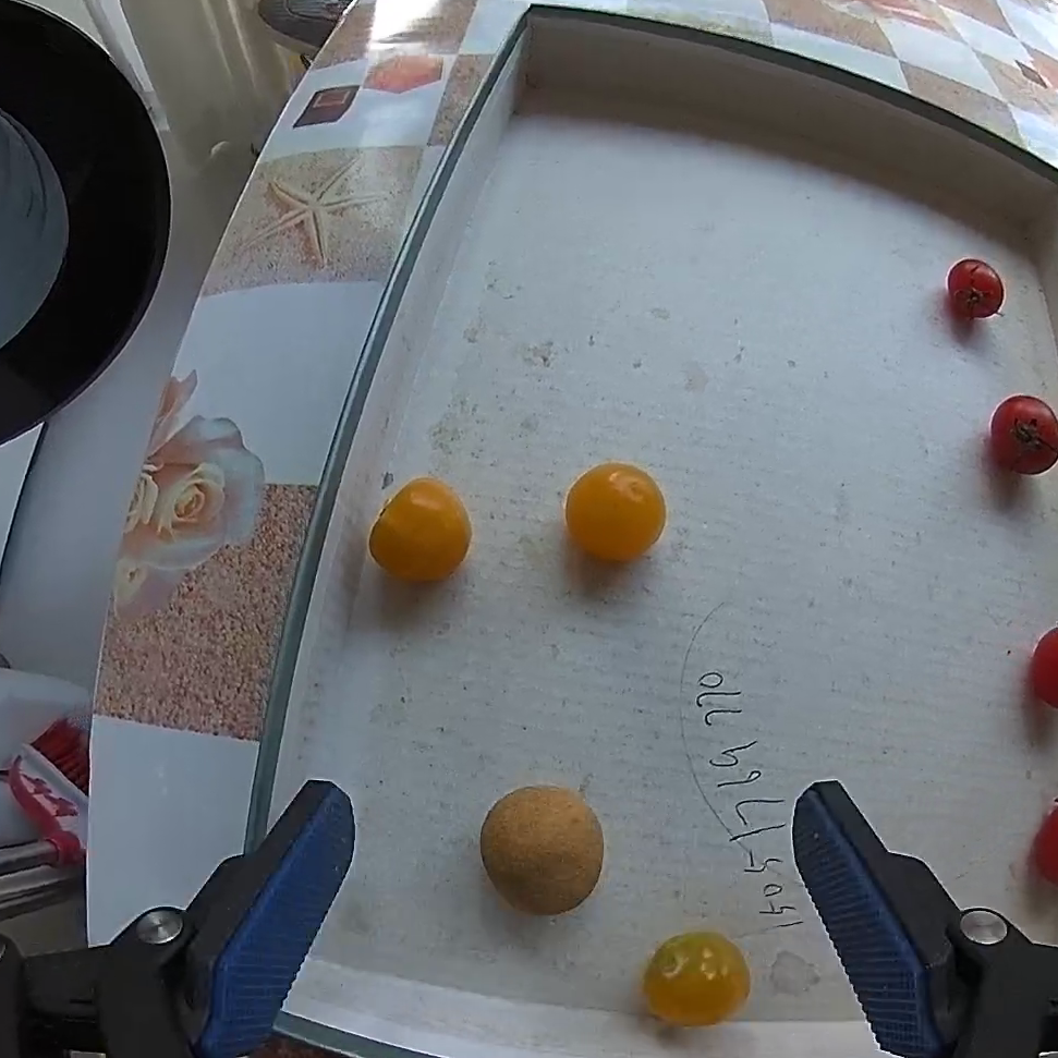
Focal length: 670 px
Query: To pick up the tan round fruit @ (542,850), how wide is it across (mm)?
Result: about 23 millimetres
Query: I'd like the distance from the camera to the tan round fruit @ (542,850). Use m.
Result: about 0.119 metres
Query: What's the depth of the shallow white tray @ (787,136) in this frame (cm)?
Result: about 18.7 centimetres
